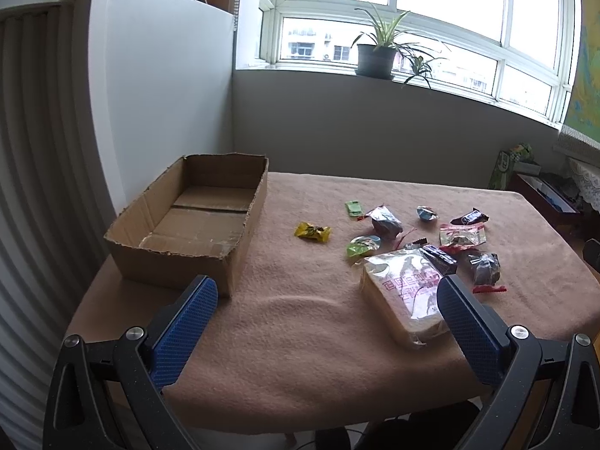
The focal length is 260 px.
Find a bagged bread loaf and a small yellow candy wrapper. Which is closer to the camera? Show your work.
Bagged bread loaf: pixel (399, 281), depth: about 25.0 cm
Small yellow candy wrapper: pixel (304, 231), depth: about 36.9 cm
Comparison: 25.0 < 36.9
Closer: bagged bread loaf
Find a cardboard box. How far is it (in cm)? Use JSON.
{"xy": [193, 223], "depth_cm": 35.5}
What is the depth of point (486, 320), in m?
0.069
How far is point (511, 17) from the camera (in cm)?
121.3
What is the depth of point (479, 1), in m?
1.223
